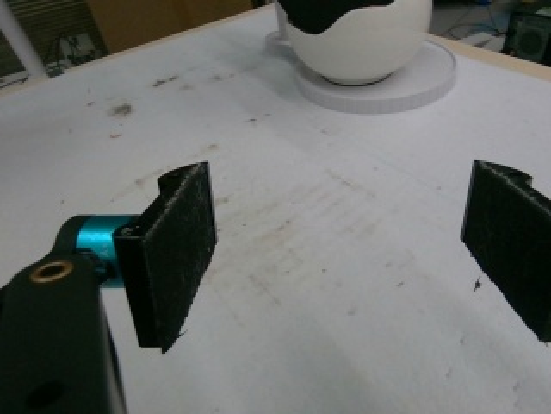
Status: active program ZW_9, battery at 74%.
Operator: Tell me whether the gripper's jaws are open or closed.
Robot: open
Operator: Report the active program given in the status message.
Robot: The active program is ZW_9.
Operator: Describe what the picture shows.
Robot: Two black gripper jaws are held over a smudged white surface, with a rounded white object with a black patch sitting on a pale round base beyond them.
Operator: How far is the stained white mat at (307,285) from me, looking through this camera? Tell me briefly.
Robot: Estimated at 0.214 metres.
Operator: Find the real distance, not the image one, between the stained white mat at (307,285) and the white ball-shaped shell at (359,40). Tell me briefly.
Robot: About 0.209 metres, straight-line.
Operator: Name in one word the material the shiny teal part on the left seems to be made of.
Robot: metal
